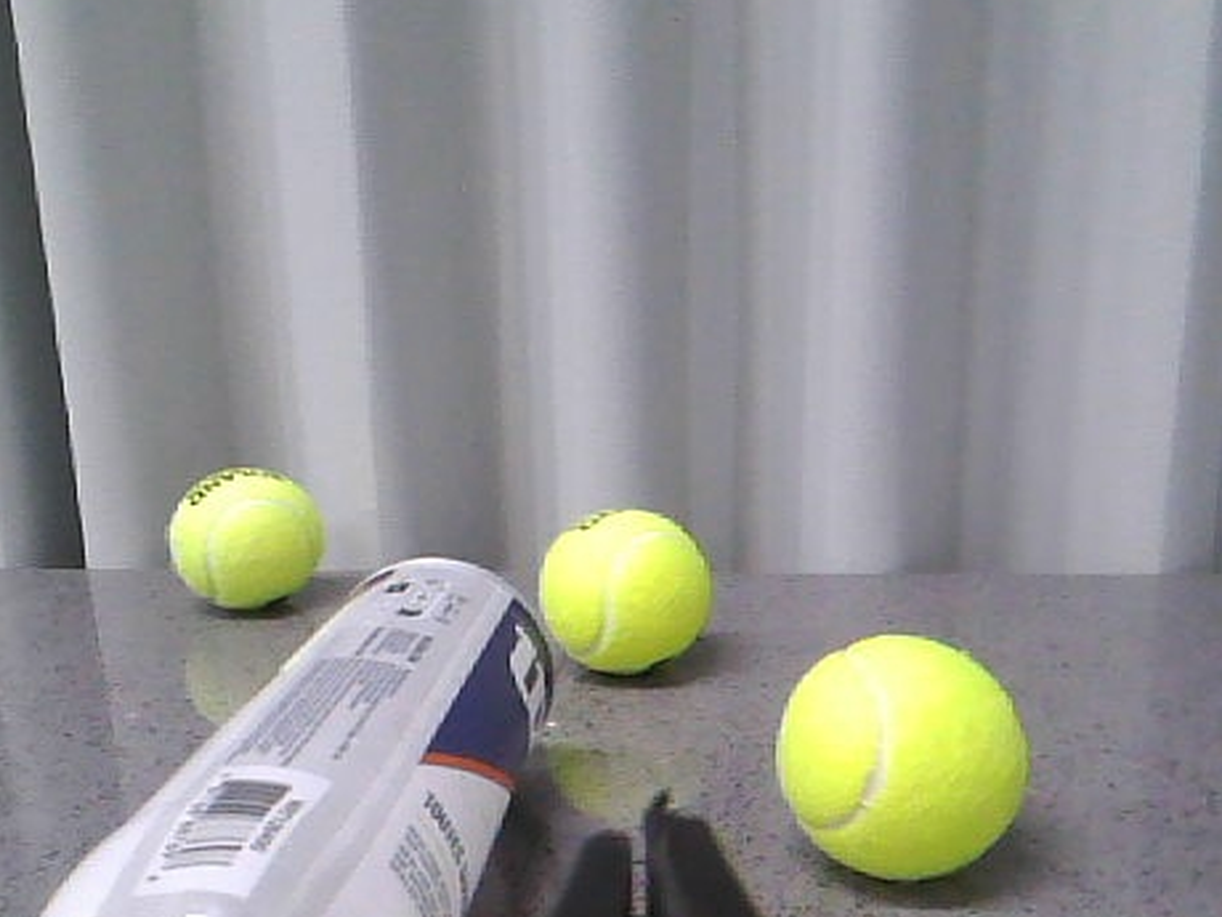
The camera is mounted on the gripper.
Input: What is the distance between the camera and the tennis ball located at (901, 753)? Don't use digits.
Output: Thirty-three centimetres
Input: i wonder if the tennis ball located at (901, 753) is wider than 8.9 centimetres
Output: No
